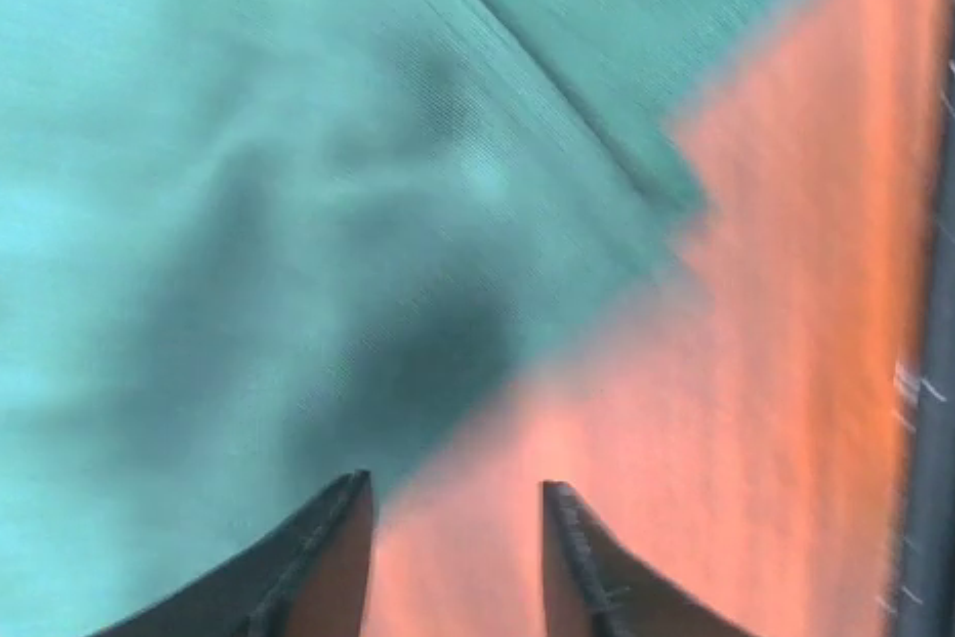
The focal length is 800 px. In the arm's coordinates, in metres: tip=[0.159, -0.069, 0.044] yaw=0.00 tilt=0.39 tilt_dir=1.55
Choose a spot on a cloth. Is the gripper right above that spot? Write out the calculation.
Cloth: pixel (232, 166)
Spot straight below the gripper: (458, 407)
Error right in the image ~ -0.043 m
Error up in the image ~ 0.054 m
Image right, in the arm's axes = (cos(yaw), sin(yaw)) = (cos(0.00), sin(0.00)) = (1.000, 0.000)
Image up, in the arm's axes = (-sin(yaw), cos(yaw)) = (0.000, 1.000)
Move = error right * image right + error up * image up = -0.043 * (1.000, 0.000) + 0.054 * (0.000, 1.000) = (-0.043, 0.054) m
Goal = tip + move = (0.159, -0.069) + (-0.043, 0.054) = (0.116, -0.015) m
Distance to move = sqrt((-0.043)**2 + 0.054**2) = 0.069 m
Lined up (within 0.02 m)? 0.069 >= 0.02, so no
